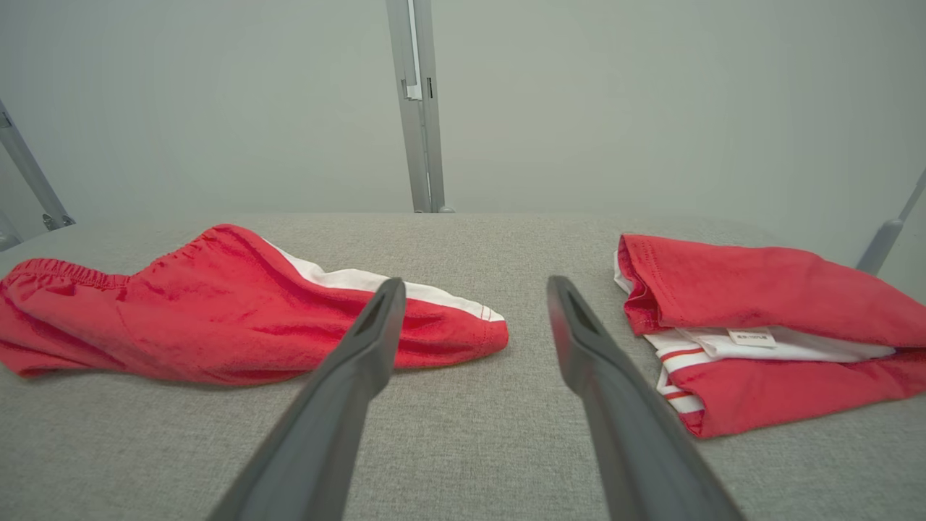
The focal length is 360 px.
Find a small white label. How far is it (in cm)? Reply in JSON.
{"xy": [754, 337], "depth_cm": 22.5}
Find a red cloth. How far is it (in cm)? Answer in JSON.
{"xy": [705, 286], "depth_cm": 24.9}
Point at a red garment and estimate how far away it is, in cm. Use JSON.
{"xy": [233, 313], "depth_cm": 25.8}
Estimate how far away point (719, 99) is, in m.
0.641
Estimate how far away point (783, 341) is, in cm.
22.7
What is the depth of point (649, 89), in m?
0.646
